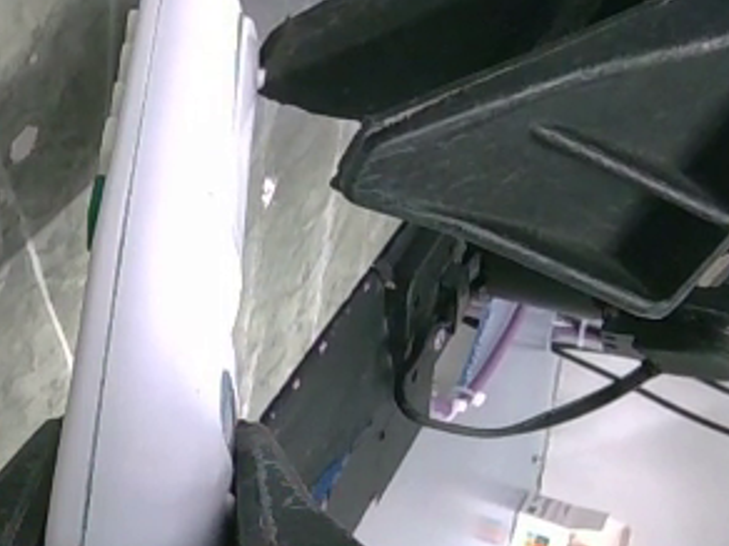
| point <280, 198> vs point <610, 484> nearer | point <280, 198> |
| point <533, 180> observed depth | 18.6cm |
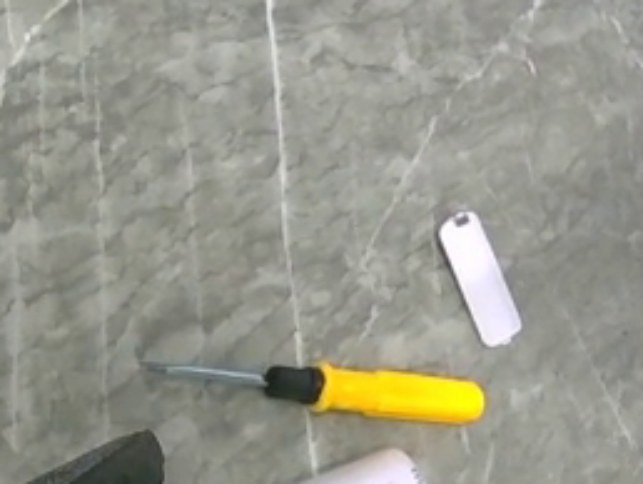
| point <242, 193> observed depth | 39.5cm |
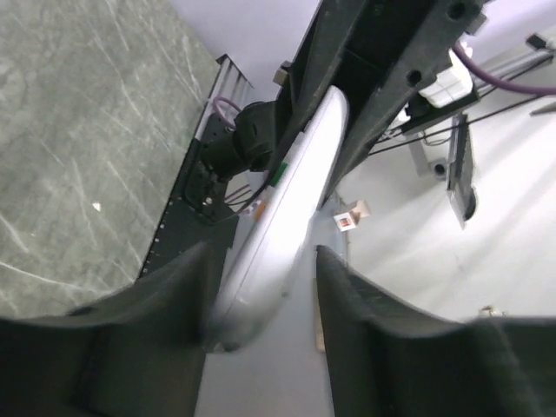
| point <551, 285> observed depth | 124.0cm |
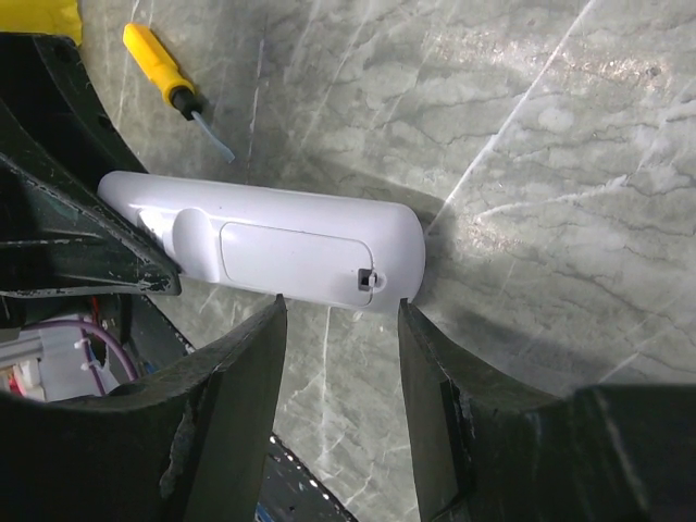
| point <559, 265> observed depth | 13.3cm |
